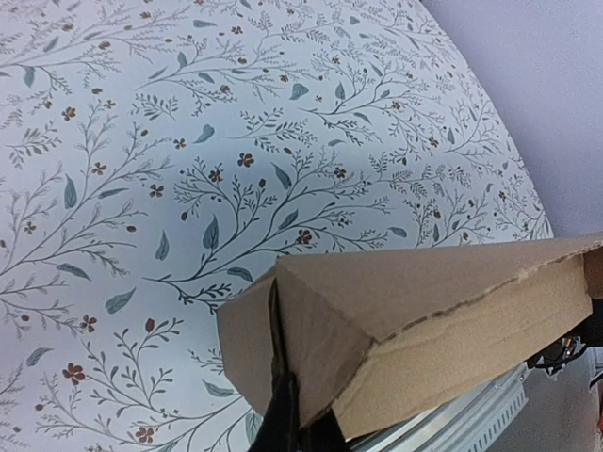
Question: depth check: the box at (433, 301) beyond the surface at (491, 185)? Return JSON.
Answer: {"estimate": false}

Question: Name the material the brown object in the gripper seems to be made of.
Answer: Brown cardboard

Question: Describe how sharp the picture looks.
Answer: The picture looks slightly soft and grainy, though the main shapes are still clear.

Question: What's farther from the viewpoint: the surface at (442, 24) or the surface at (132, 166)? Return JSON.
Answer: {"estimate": "surface at (442, 24)"}

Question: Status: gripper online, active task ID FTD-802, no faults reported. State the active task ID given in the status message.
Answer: The active task ID is FTD-802.

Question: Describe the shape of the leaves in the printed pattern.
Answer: The larger leaves are teardrop-shaped with pointed tips.

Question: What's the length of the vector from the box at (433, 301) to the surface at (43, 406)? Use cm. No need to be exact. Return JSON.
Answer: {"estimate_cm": 30}

